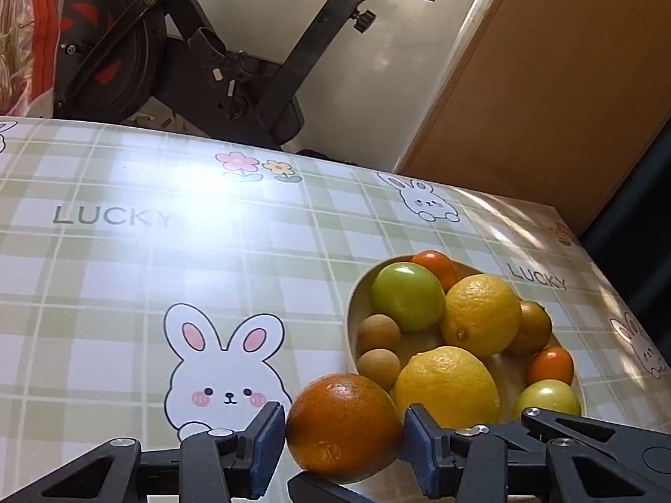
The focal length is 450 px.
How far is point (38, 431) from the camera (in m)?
0.17
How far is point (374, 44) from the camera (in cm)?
107.7
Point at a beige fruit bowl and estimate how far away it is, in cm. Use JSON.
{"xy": [354, 322], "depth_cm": 26.3}
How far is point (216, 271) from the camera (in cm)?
28.1
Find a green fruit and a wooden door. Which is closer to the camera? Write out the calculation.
Green fruit: pixel (407, 296), depth ≈ 27.5 cm
Wooden door: pixel (590, 53), depth ≈ 45.9 cm
Comparison: 27.5 < 45.9
Closer to the camera: green fruit
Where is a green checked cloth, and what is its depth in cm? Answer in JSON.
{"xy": [52, 293], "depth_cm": 21.9}
